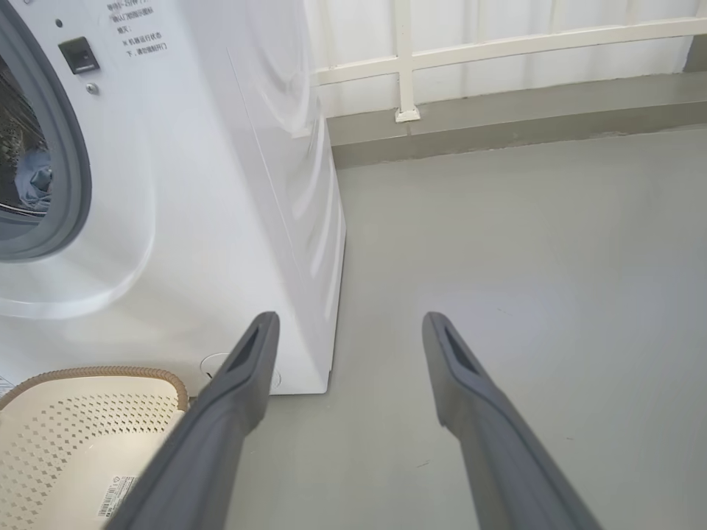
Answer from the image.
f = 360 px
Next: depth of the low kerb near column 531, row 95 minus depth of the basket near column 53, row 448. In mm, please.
From the camera, the low kerb near column 531, row 95 is more distant than the basket near column 53, row 448 by 535 mm.
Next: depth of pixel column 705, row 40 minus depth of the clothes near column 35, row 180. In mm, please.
From the camera, pixel column 705, row 40 is more distant than the clothes near column 35, row 180 by 543 mm.
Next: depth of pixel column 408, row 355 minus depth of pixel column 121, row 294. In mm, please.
From the camera, pixel column 408, row 355 is more distant than pixel column 121, row 294 by 163 mm.
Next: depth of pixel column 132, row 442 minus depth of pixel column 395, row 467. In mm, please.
From the camera, pixel column 132, row 442 is more distant than pixel column 395, row 467 by 77 mm.
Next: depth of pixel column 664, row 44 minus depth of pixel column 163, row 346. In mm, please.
From the camera, pixel column 664, row 44 is more distant than pixel column 163, row 346 by 520 mm.
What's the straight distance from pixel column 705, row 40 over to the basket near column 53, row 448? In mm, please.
The 3D distance between pixel column 705, row 40 and the basket near column 53, row 448 comes to 1697 mm.
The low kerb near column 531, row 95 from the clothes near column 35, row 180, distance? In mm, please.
Going straight from the low kerb near column 531, row 95 to the clothes near column 35, row 180 covers 1115 mm.
